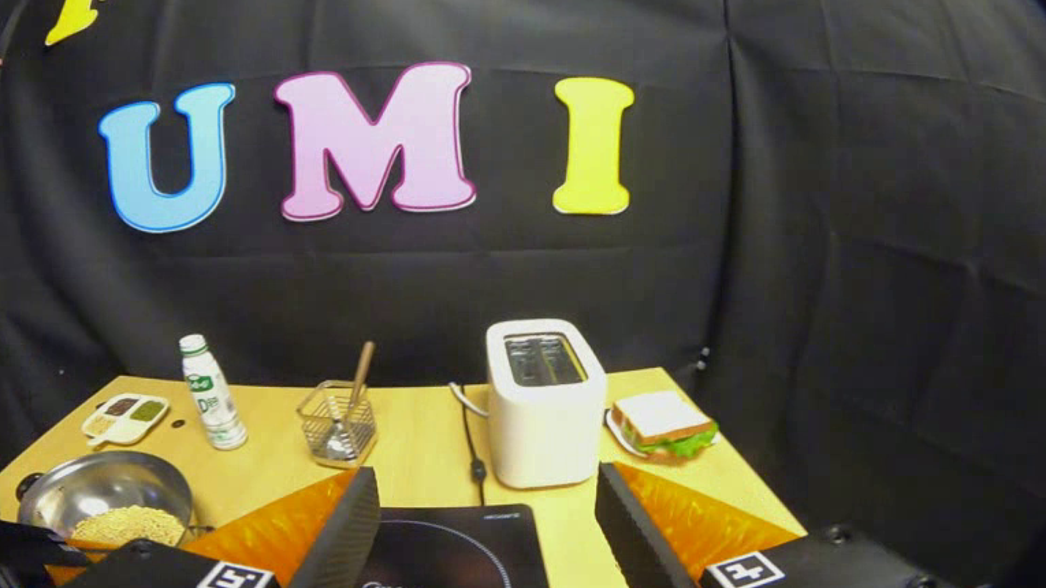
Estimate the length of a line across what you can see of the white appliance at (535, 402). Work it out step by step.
Physical span ≈ 12.3 cm
Edges: (490, 404), (605, 401)
Apparent span = √((605 - 490)² + (404 - 401)²) = 115 px
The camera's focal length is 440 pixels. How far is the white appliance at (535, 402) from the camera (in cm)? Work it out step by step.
Depth = focal length × physical span / apparent span = 440 × 12.3 / 115 = 47.1 cm
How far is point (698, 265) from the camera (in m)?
0.925
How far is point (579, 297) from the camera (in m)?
0.908
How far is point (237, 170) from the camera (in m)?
0.750
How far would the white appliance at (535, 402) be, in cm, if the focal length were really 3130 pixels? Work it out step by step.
Depth = focal length × physical span / apparent span = 3130 × 12.3 / 115 = 334.8 cm
